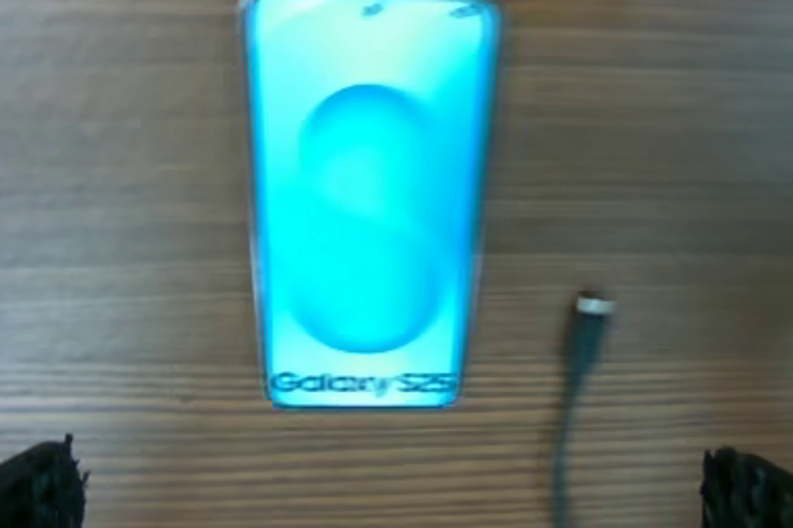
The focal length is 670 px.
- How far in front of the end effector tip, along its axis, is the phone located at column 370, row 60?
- 0.120 metres
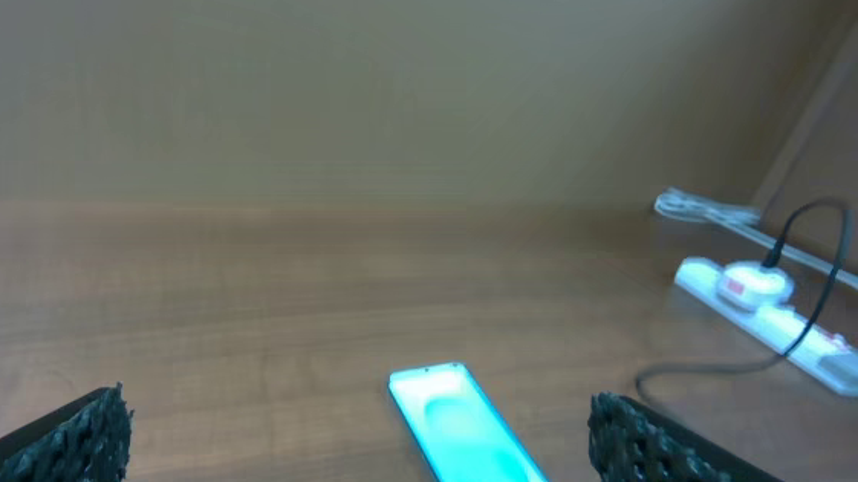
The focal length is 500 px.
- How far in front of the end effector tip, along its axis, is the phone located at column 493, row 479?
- 0.146 metres
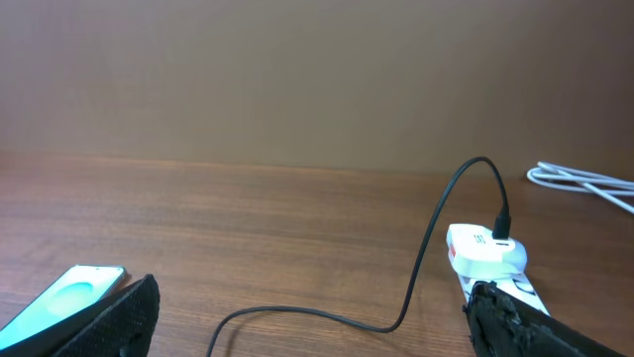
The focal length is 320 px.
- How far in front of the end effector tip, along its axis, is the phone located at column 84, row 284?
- 0.191 metres
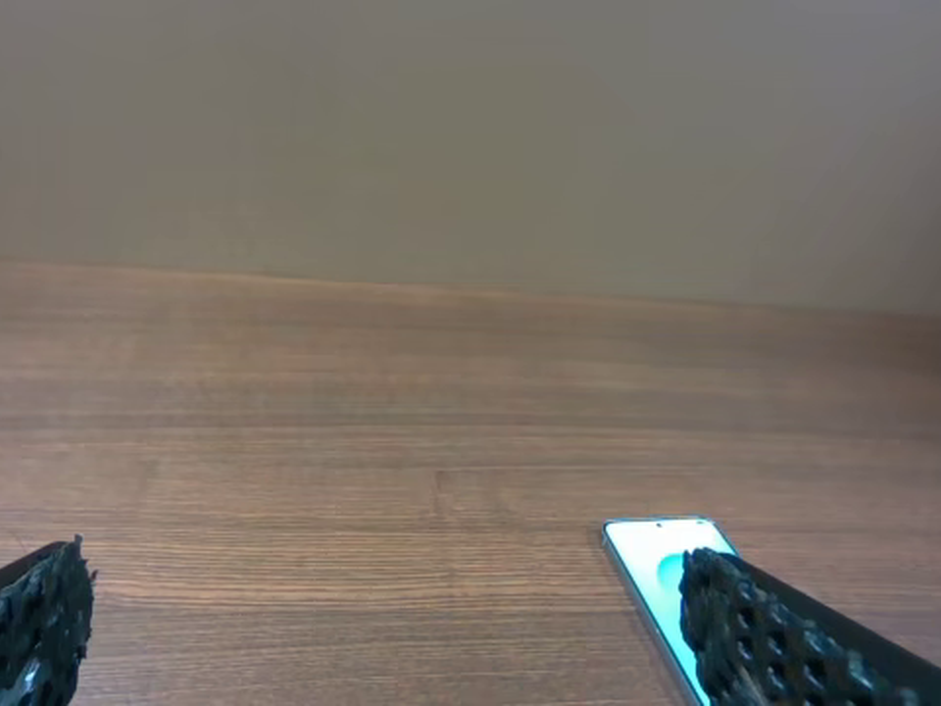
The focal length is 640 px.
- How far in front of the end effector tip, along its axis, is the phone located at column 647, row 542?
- 0.195 metres
